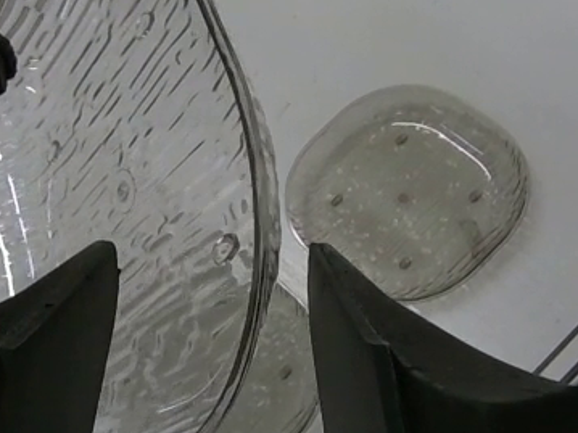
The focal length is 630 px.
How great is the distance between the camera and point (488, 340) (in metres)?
0.381

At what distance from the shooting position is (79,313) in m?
0.112

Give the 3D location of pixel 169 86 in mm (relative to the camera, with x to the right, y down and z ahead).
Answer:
(-30, -33, 155)

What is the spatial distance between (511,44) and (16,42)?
1.186 ft

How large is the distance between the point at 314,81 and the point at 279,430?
256mm

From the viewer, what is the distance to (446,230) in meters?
0.413

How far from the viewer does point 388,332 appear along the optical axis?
9.2 cm

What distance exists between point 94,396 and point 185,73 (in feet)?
0.250

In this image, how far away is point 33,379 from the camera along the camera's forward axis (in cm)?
8.8

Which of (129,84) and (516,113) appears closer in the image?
(129,84)

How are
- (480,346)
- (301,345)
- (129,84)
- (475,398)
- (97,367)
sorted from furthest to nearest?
1. (301,345)
2. (480,346)
3. (129,84)
4. (97,367)
5. (475,398)

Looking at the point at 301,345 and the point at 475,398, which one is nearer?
the point at 475,398

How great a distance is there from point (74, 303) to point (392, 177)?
1.145 ft

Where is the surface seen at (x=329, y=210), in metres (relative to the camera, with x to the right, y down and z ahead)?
(0.027, -0.005, 0.443)

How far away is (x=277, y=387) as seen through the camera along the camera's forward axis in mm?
405

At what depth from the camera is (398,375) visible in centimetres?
7.5

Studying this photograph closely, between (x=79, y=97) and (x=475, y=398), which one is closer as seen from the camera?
(x=475, y=398)

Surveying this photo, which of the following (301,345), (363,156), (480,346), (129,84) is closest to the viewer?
(129,84)

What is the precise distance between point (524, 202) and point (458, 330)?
9.1 centimetres

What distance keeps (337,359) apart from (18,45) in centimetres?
14.8

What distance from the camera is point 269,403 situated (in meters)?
0.402

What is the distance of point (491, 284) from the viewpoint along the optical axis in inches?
15.44

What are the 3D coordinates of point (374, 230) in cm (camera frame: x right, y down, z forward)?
(5.6, 0.9, 42.8)
